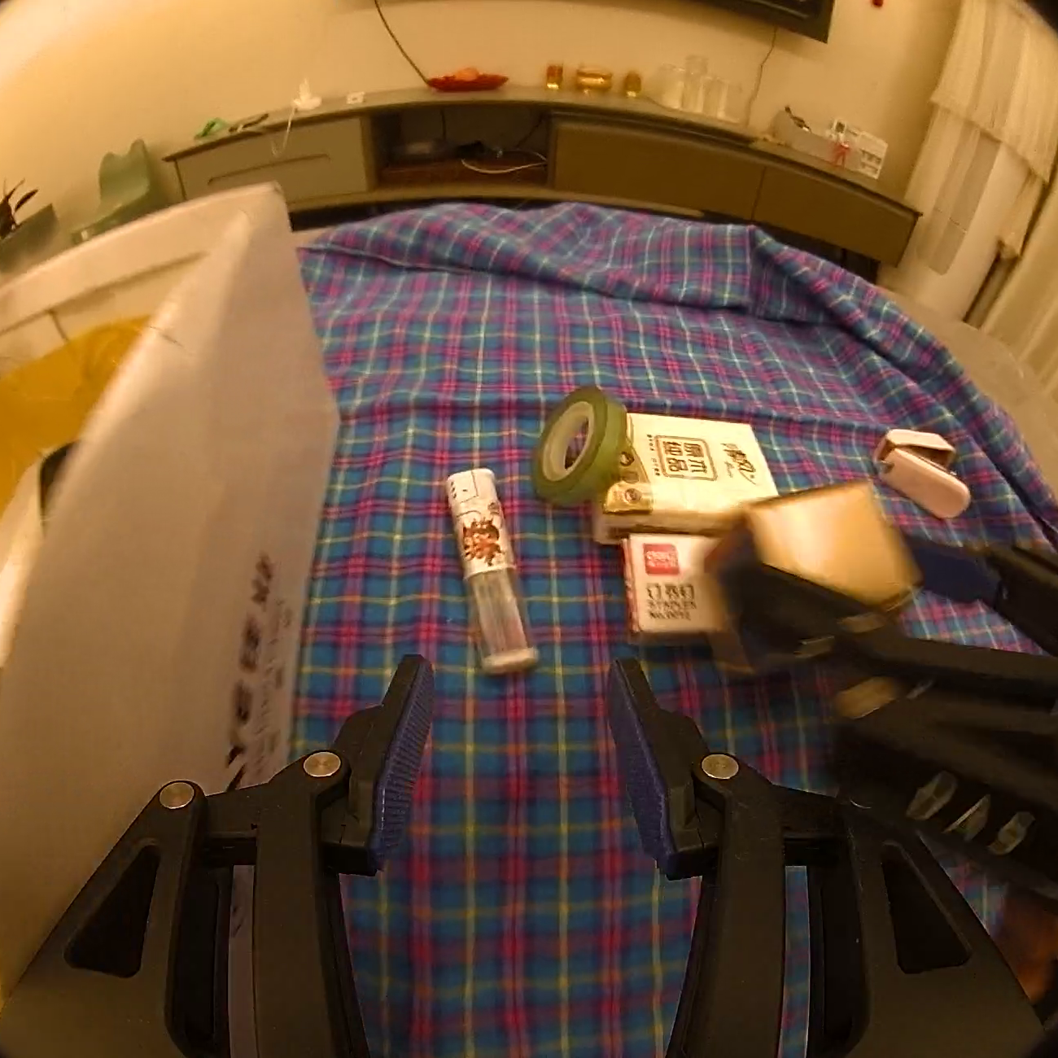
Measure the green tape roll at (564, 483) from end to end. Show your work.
Real size ≈ 4.4 cm
Opposite edges: (559, 504), (604, 394)
Apparent size = √((604 − 559)² + (504 − 394)²) = 119 px
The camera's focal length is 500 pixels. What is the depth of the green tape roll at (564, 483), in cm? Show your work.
Depth = focal length × real size ÷ apparent size = 500 × 4.4 ÷ 119 = 18.5 cm
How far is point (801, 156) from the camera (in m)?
0.939
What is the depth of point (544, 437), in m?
0.204
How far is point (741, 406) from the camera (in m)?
0.223
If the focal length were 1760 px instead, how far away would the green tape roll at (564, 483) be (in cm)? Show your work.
Depth = focal length × real size ÷ apparent size = 1760 × 4.4 ÷ 119 = 65.1 cm
